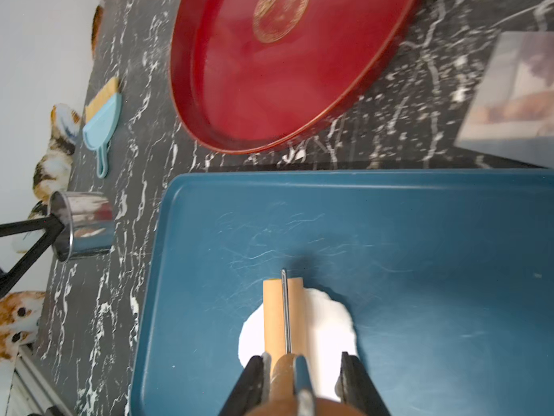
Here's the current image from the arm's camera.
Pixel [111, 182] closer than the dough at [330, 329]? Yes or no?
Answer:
No.
